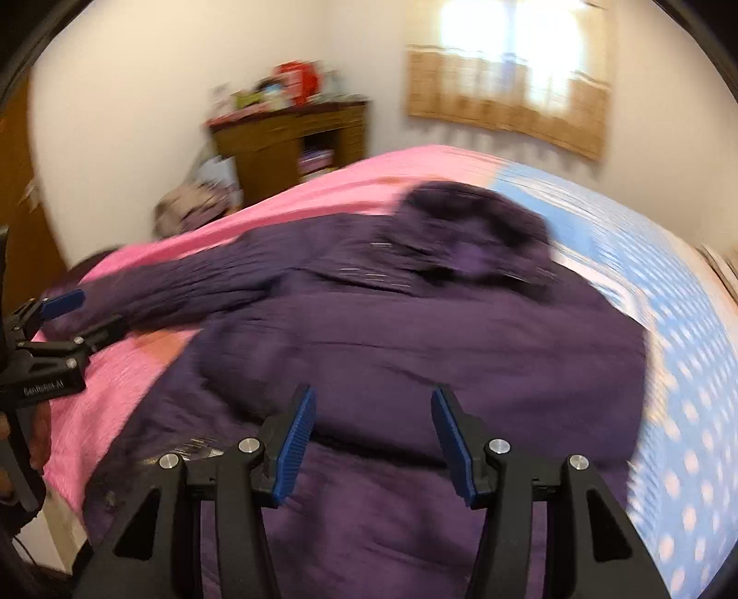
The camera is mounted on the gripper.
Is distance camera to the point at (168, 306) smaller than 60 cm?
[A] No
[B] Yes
[B] Yes
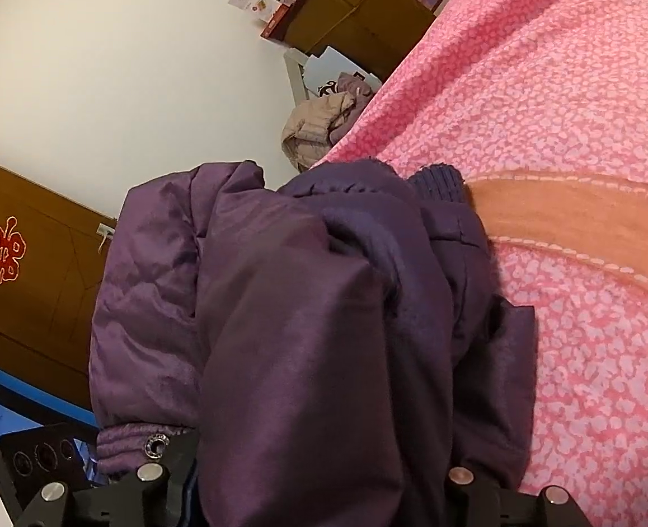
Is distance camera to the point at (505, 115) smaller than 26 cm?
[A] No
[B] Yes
[B] Yes
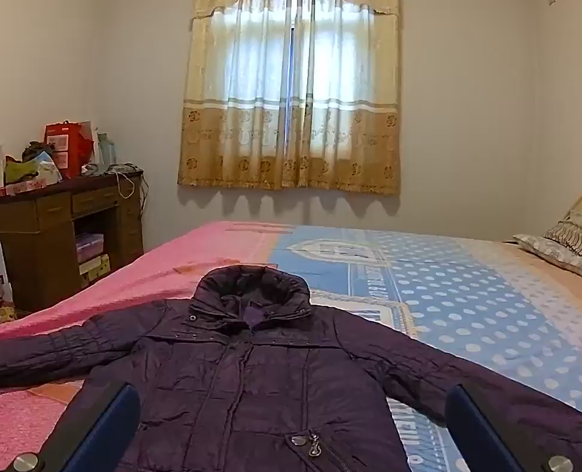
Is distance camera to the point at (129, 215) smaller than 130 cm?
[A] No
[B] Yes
[A] No
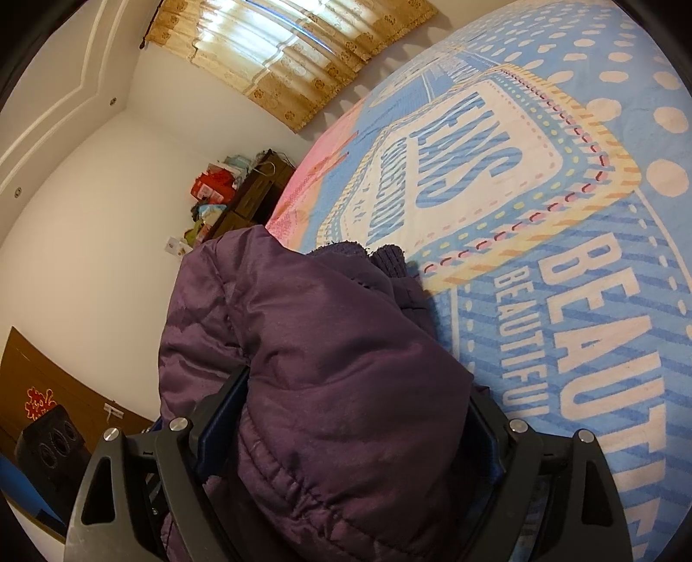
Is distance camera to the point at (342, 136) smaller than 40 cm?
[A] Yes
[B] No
[B] No
